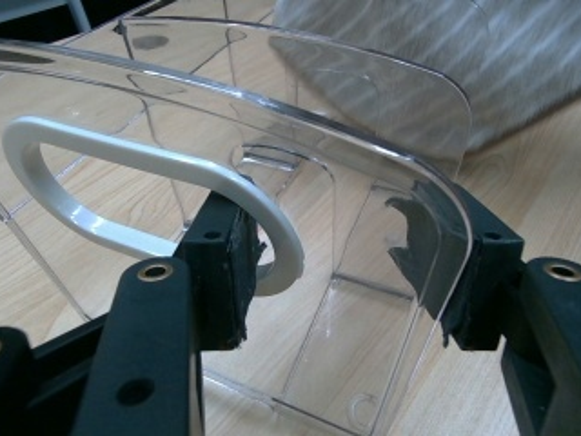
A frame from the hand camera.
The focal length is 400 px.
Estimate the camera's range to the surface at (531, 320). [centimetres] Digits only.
6.8
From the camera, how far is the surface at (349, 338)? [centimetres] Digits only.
19.3
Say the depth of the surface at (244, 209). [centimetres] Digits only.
9.3
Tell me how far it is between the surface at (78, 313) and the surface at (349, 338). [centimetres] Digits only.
14.0
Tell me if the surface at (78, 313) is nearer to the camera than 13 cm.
No
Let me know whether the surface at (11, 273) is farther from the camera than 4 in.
Yes
